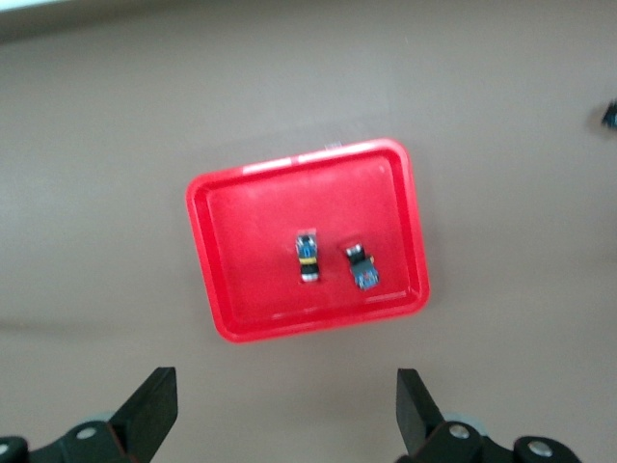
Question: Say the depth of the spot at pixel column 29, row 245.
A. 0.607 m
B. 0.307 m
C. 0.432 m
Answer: A. 0.607 m

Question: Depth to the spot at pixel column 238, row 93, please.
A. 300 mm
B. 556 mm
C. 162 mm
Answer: B. 556 mm

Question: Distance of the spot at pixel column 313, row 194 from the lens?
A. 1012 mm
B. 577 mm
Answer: B. 577 mm

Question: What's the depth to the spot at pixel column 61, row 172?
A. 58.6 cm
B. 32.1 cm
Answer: A. 58.6 cm

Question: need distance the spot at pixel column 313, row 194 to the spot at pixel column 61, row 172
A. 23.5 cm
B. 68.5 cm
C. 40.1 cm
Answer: C. 40.1 cm

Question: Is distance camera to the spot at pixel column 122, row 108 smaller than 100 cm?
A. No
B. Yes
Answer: B. Yes

